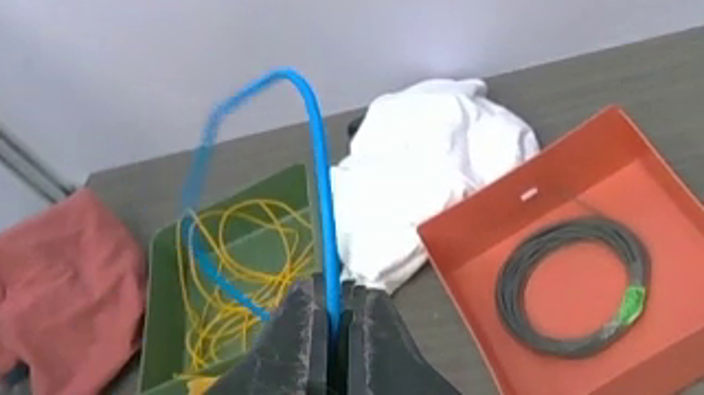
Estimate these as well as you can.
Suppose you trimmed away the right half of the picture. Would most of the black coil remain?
no
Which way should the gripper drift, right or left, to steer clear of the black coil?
left
